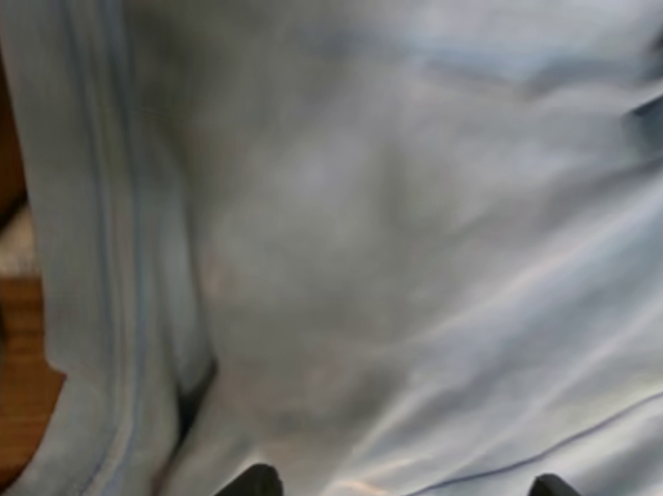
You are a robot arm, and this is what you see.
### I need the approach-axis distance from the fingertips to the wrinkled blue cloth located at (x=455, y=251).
7.2 centimeters

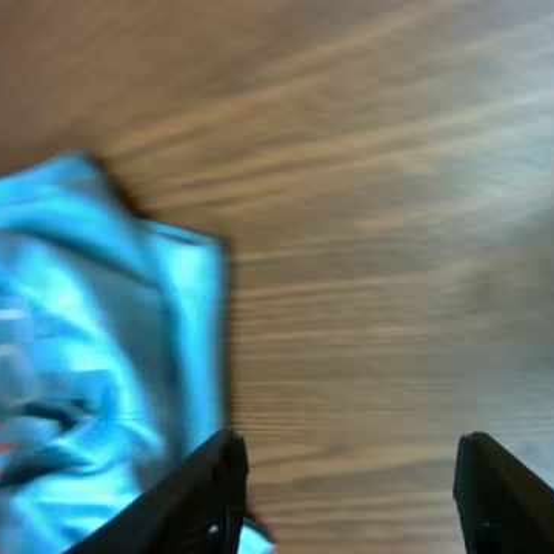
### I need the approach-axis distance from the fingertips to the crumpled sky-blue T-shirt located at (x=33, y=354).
15.0 centimeters

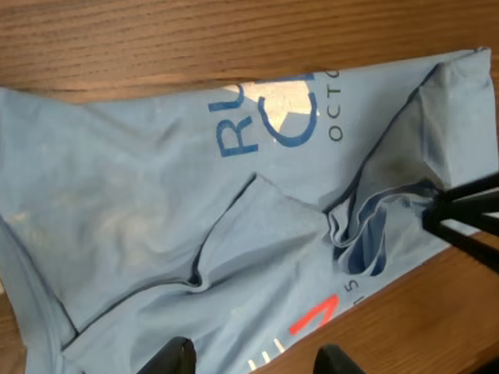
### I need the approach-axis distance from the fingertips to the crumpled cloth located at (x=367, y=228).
25.5 centimeters

